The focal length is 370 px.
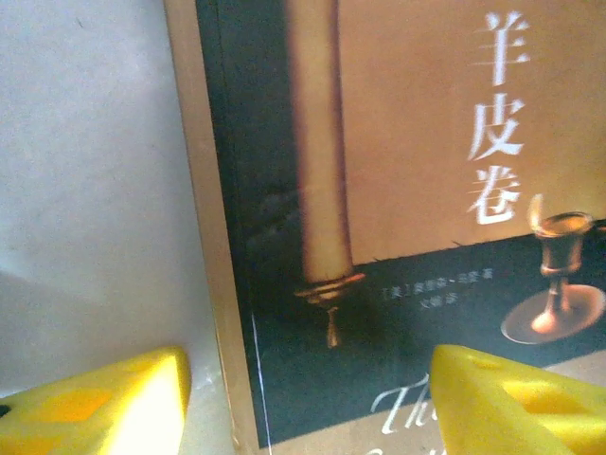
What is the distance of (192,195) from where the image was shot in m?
0.08

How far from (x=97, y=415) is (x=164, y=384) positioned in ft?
0.06

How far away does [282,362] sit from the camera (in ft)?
0.30

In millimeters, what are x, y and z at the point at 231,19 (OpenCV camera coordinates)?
(-14, -39, 69)

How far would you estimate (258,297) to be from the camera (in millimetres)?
84

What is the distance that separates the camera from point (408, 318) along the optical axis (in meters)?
0.10

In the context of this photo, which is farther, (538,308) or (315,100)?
(538,308)

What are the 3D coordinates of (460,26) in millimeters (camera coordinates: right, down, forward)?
(35, -44, 82)

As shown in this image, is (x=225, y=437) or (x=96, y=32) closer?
(x=96, y=32)

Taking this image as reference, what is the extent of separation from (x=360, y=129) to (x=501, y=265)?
5.5 centimetres

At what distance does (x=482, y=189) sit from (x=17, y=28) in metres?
0.10

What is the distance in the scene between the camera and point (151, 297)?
8.8 centimetres

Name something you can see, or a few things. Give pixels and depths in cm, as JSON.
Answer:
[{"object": "book", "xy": [397, 190], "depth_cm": 8.6}]

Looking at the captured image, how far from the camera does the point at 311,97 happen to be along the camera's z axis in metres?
0.08

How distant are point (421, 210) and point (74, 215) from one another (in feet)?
0.26

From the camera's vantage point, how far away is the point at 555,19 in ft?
0.29

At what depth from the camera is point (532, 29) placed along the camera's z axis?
8.7cm

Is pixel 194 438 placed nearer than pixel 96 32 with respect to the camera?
No
